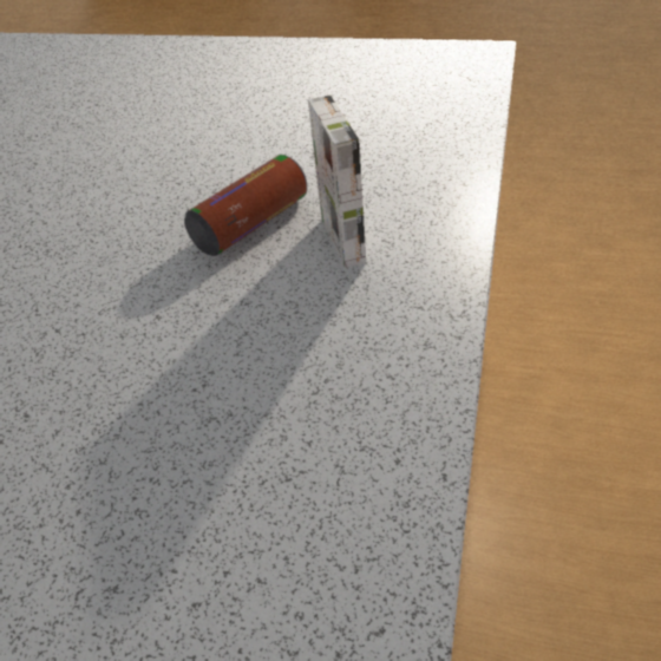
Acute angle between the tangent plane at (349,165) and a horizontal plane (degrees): 90
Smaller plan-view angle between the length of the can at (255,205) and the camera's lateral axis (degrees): 46
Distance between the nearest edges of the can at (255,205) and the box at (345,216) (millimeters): 29
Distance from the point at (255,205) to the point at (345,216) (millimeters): 113
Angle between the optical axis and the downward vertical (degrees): 44
